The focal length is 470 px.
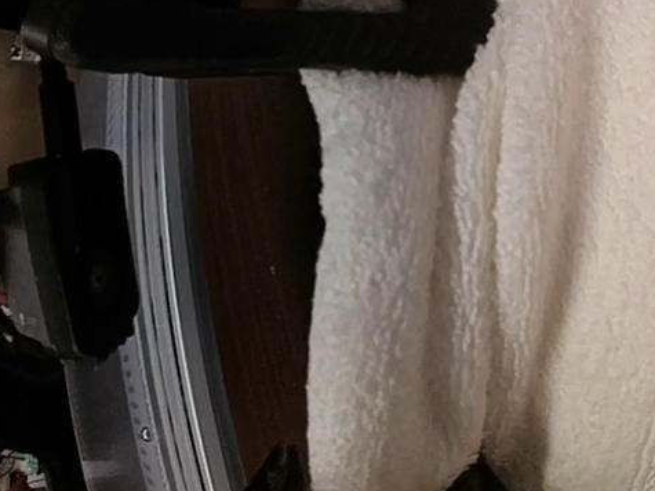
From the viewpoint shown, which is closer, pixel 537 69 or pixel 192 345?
pixel 537 69

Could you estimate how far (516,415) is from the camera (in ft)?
0.258

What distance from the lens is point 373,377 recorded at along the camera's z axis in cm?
7.2

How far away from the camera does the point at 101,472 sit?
1.532ft

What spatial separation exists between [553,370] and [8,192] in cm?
12.1

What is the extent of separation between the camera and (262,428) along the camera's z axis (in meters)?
0.169

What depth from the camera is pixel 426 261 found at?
77 mm

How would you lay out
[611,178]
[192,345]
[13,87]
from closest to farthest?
1. [611,178]
2. [13,87]
3. [192,345]

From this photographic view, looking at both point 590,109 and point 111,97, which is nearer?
point 590,109

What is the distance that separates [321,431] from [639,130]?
2.88 inches

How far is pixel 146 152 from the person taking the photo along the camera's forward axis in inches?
10.81

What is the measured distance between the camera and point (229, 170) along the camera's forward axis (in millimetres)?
185

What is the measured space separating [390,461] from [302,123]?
0.351 feet

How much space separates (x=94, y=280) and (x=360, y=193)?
79 mm

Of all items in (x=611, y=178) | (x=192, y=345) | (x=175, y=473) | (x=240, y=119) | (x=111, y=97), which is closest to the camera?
(x=611, y=178)

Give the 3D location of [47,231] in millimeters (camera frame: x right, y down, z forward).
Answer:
(-65, -2, 95)

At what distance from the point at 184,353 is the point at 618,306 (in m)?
0.205

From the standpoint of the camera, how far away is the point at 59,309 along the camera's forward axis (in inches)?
3.93

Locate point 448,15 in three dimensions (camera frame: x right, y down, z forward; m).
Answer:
(0.022, -0.043, 0.078)

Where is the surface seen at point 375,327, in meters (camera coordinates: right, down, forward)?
(0.007, 0.013, 0.073)

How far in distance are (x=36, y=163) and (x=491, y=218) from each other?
10.0 cm

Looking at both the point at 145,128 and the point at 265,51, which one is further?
the point at 145,128

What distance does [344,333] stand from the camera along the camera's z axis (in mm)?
73
